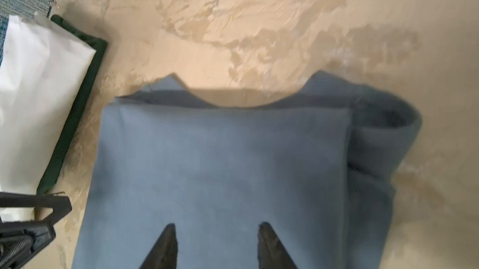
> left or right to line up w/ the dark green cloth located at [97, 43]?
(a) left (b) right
(a)
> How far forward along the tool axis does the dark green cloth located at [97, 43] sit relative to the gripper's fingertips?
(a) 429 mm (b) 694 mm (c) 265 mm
(c)
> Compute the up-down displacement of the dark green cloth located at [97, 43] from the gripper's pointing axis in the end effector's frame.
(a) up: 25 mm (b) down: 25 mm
(a)
